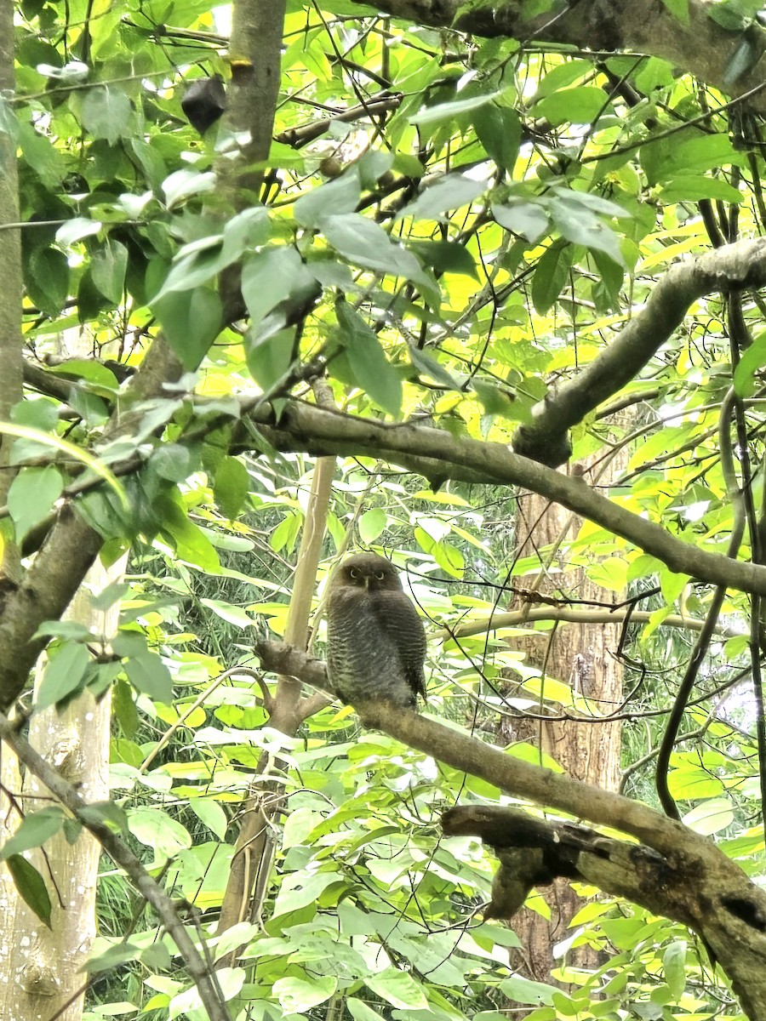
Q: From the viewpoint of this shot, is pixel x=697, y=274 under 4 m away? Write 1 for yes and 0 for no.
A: 1
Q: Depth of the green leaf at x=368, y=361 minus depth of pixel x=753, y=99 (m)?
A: About -0.4 m
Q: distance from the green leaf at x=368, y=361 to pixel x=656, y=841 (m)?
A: About 0.9 m
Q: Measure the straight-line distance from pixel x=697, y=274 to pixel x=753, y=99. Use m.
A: About 0.2 m
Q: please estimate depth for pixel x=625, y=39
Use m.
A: About 1.8 m
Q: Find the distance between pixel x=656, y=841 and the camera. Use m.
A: About 1.9 m
